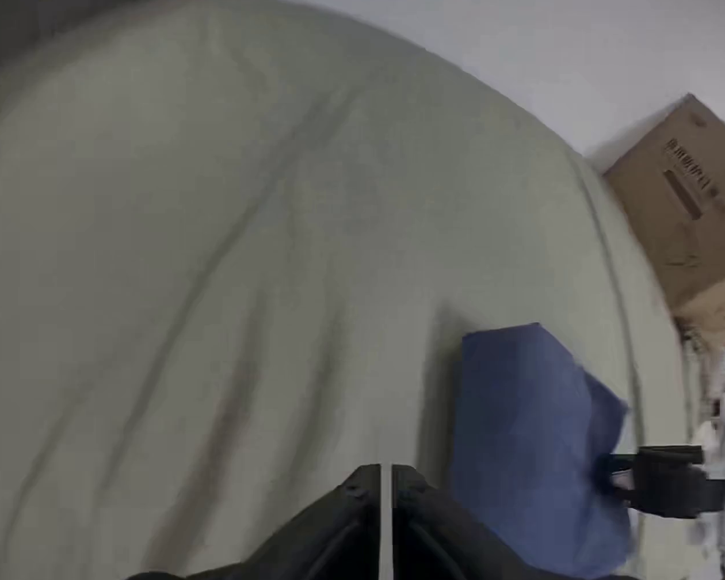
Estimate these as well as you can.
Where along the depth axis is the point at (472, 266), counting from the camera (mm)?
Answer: I'd say 274 millimeters.
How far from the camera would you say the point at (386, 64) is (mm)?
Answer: The camera is 496 millimeters from the point at (386, 64).
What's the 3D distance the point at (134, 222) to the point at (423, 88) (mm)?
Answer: About 493 millimeters, straight-line.
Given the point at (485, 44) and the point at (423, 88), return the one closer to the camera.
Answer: The point at (423, 88) sits closer.
